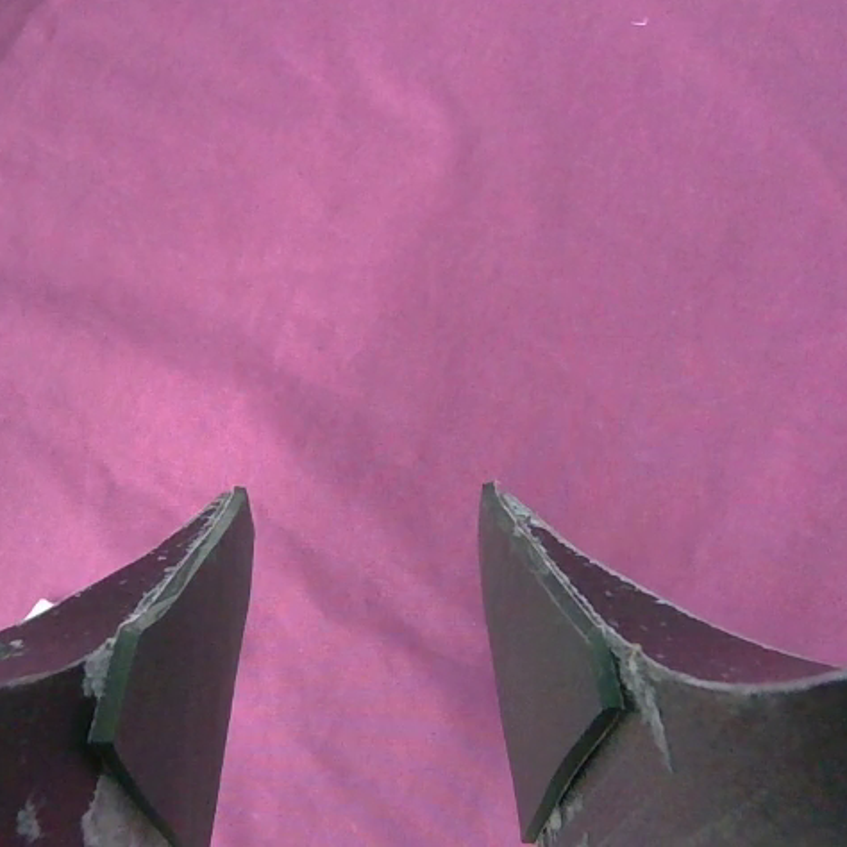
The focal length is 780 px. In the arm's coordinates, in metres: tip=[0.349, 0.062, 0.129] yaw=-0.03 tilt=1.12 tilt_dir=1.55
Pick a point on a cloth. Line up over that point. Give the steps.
Cloth: at (667, 256)
Going straight down, the gripper lands at: (374, 549)
Error right in the image ≈ 0.106 m
Error up in the image ≈ 0.105 m
Image right, in the arm's axes = (cos(yaw), sin(yaw)) = (cos(-0.03), sin(-0.03)) = (1.000, -0.030)
Image up, in the arm's axes = (-sin(yaw), cos(yaw)) = (0.030, 1.000)
Move = error right * image right + error up * image up = 0.106 * (1.000, -0.030) + 0.105 * (0.030, 1.000) = (0.109, 0.102) m
New position = tip + move = (0.349, 0.062) + (0.109, 0.102) = (0.458, 0.164) m
Length of the move = sqrt(0.109^2 + 0.102^2) = 0.149 m
Lined up already (within 0.02 m)? 0.149 >= 0.02, so no
